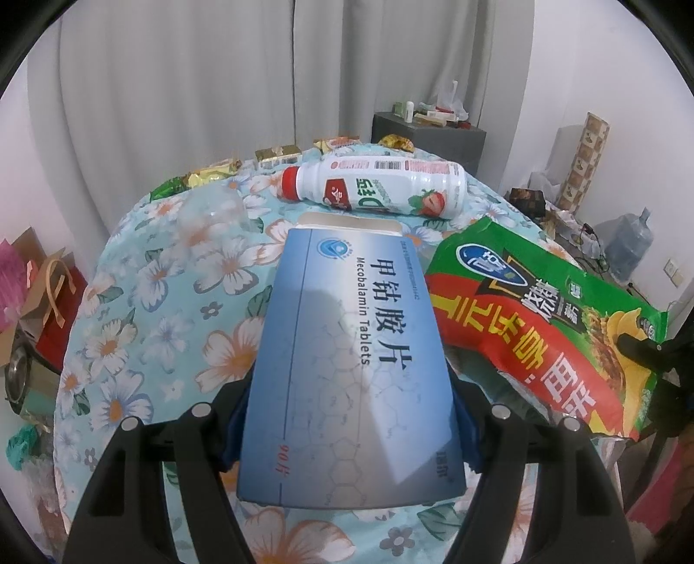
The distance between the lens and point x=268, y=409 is 7.8 centimeters.
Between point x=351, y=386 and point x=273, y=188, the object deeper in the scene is point x=273, y=188.
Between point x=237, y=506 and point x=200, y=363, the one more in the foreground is point x=237, y=506.
